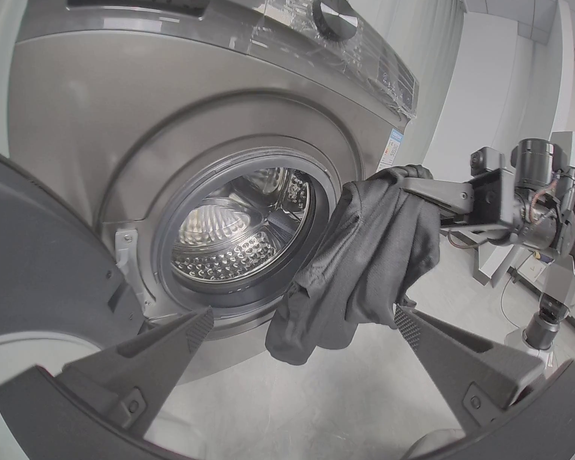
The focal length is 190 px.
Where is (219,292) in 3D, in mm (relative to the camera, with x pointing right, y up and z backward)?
(-144, -133, -394)

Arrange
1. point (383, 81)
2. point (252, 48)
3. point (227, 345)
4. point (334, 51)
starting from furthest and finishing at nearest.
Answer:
1. point (227, 345)
2. point (383, 81)
3. point (334, 51)
4. point (252, 48)

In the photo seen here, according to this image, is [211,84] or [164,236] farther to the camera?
[164,236]

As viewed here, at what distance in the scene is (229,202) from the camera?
565mm

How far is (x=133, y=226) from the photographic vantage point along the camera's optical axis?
17.8 centimetres

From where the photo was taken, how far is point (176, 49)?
0.103 meters

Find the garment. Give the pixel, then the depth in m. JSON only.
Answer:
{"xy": [359, 263], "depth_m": 0.165}

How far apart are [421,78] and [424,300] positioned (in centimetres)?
168.1

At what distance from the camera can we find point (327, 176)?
0.986 feet

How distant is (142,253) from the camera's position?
0.645 feet

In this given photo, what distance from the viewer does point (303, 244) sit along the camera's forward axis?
45.5 cm

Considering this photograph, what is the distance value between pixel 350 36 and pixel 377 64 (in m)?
0.092

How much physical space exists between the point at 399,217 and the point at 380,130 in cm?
23.1

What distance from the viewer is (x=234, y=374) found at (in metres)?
0.517

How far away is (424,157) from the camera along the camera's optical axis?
1935mm

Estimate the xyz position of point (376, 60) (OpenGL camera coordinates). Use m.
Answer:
(0.128, 0.244, -0.202)

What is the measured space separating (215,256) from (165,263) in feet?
0.937

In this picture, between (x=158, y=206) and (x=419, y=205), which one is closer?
(x=419, y=205)
